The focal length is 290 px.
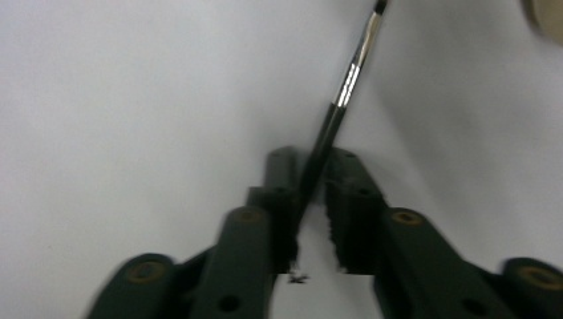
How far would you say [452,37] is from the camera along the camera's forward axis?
0.094 m

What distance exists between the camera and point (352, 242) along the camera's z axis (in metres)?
0.076

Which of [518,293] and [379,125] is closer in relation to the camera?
[518,293]

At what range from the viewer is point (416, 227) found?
0.220ft

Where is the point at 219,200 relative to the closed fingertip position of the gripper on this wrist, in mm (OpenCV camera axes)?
(-33, 7, 0)

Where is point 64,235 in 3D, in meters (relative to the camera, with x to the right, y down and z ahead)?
(-0.089, 0.031, 0.118)

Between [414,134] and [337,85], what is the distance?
34 mm

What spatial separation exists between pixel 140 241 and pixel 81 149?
4.3 cm

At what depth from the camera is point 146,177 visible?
110mm

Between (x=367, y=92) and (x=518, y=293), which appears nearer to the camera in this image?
(x=518, y=293)

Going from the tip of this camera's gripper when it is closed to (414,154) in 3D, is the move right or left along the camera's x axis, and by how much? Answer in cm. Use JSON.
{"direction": "right", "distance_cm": 4.1}

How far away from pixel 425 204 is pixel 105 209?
0.416 ft

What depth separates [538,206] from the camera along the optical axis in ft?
0.372

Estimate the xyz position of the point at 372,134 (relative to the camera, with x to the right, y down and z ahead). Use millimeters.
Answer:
(33, -9, 104)

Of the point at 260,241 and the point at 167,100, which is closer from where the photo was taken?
the point at 260,241

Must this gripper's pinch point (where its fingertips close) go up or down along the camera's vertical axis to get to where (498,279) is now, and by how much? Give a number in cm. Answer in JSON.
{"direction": "down", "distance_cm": 1.7}

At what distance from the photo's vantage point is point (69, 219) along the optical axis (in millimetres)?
116

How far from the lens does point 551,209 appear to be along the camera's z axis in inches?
4.47

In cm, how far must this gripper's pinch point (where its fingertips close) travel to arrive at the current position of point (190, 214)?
4.7

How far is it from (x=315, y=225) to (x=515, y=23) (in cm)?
9.7

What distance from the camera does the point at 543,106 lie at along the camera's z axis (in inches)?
3.97

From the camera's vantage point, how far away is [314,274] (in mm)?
124

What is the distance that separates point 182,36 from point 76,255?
10.1cm

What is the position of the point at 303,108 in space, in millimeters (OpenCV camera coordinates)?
(8, -18, 101)

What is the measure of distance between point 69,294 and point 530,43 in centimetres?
20.5
